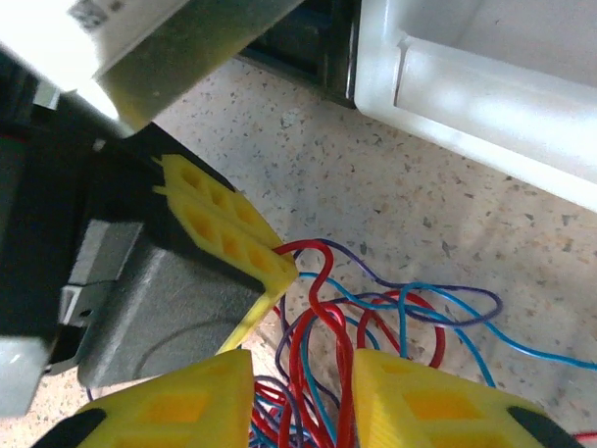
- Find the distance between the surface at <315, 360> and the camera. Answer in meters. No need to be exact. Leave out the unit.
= 0.16
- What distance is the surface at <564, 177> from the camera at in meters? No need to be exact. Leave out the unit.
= 0.10
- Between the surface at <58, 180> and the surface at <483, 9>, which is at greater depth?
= surface at <483, 9>
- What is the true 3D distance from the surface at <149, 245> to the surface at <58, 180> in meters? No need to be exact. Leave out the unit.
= 0.02
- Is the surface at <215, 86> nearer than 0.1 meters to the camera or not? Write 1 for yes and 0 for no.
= 0
